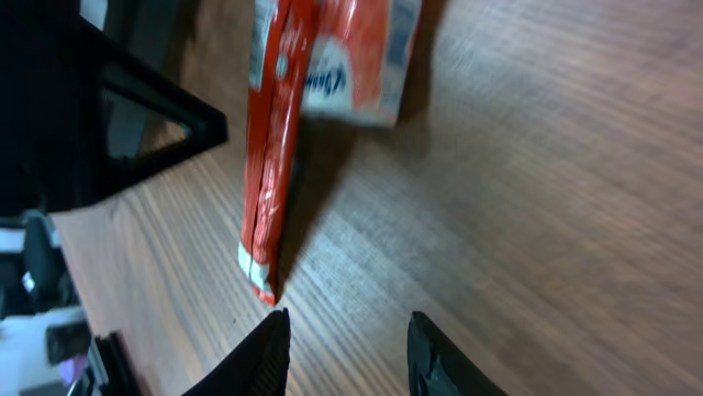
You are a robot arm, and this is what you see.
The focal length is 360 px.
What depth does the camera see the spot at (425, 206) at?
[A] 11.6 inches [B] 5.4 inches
B
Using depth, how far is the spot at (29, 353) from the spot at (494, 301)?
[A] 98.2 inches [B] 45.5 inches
A
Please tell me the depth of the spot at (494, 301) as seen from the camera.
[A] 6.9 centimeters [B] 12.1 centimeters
B
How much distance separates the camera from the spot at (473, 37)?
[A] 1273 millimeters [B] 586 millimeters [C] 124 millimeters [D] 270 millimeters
C
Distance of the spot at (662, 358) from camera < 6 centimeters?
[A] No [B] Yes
A
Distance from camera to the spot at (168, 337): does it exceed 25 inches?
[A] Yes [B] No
B
